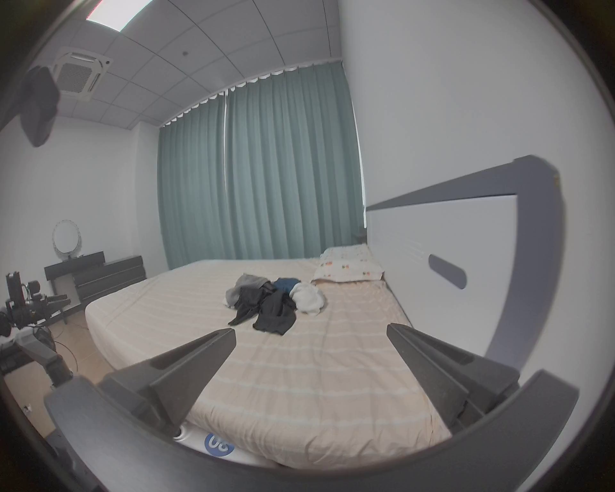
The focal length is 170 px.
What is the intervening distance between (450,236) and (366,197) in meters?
1.28

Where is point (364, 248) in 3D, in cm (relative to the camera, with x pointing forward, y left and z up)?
(137.3, -49.3, -1.7)

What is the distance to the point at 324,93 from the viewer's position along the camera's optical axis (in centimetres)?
156.5

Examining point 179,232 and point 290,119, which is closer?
point 290,119

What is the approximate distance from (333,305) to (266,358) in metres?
0.38

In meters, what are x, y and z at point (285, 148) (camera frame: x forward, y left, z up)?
(1.789, 0.250, 1.160)

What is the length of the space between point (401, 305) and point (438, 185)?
18.54 inches

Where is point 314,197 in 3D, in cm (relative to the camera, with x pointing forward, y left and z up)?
(184.5, -8.1, 55.6)

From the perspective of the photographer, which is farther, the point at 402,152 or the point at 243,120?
the point at 243,120

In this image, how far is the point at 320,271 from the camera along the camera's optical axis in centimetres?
101.0

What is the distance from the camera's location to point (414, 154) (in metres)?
0.41

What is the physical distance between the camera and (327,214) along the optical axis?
6.128 feet

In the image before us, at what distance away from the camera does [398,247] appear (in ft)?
2.03

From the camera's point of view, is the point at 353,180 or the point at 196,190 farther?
the point at 196,190

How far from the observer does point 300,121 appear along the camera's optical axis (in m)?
1.70

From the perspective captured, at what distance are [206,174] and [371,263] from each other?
7.923 ft

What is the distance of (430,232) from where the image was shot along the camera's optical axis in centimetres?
36.8

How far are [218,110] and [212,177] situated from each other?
105.9cm

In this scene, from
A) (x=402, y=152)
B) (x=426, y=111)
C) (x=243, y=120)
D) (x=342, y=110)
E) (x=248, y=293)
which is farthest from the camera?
(x=243, y=120)

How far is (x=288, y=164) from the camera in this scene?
1.82 meters

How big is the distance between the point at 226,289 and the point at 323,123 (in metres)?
1.97

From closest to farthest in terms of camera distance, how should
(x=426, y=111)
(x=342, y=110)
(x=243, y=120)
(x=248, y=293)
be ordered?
(x=426, y=111) < (x=248, y=293) < (x=342, y=110) < (x=243, y=120)

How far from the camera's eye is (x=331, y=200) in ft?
6.04
